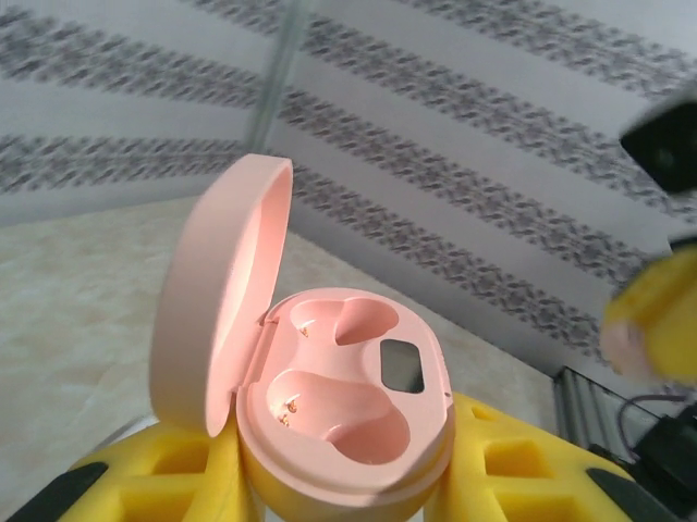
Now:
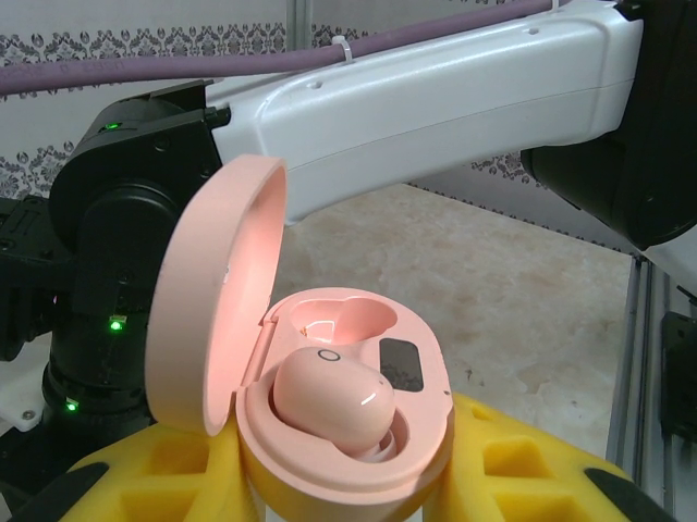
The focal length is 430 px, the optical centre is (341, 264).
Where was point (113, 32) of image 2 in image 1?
[86, 28]
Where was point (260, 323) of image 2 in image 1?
moved
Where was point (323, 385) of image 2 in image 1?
moved
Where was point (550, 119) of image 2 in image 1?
out of view
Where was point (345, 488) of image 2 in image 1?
moved
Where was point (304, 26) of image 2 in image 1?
[279, 84]
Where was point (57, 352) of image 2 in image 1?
out of view
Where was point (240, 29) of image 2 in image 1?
[218, 68]
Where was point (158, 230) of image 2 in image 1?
hidden
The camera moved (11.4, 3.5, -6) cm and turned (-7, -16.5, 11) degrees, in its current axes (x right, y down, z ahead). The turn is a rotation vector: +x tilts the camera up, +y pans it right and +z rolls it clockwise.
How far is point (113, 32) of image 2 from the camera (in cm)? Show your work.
Same point in image 1: (86, 28)
Lens distortion: small
Corrected for the turn = (86, 28) rotated by (7, 16.5, -11) degrees = (181, 32)
Shift in x = 181 - 113 = 68 px
Pixels from centre = 181 - 341 = -160 px
Depth = (focal length * move right - pixels from centre * move ahead) / shift = (430 * 11.4 - (-160) * (-6)) / 68 = (4902 - 960) / 68 = 3942 / 68 = 58.0 cm
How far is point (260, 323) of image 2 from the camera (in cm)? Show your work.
Same point in image 1: it moved, so can't triangulate
Estimated depth ~ 9.7 cm
